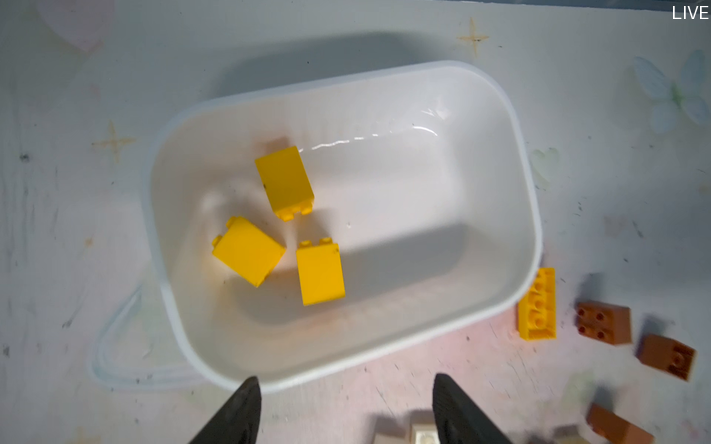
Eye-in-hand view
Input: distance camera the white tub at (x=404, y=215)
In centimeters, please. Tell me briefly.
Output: The white tub at (x=404, y=215) has a depth from the camera of 22.6 cm.
